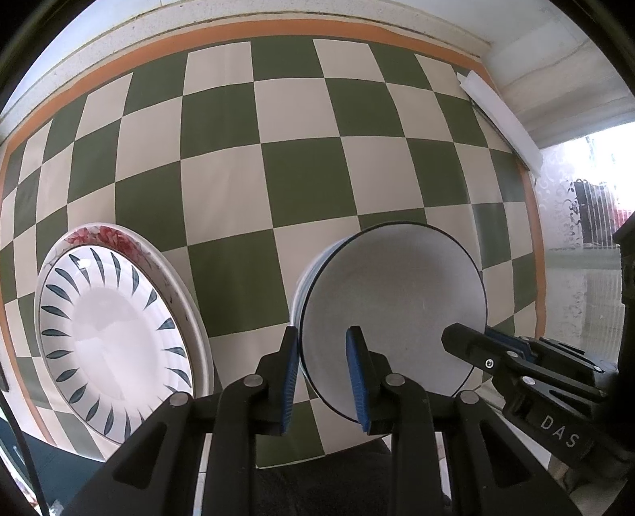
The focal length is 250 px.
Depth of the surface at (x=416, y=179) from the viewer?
Roughly 0.24m.
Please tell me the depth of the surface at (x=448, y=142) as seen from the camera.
Roughly 0.25m.
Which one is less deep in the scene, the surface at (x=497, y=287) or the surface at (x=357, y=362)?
The surface at (x=357, y=362).
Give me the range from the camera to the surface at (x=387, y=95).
Roughly 0.23m.
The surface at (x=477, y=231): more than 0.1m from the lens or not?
Yes.
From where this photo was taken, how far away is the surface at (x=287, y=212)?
Roughly 0.21m.
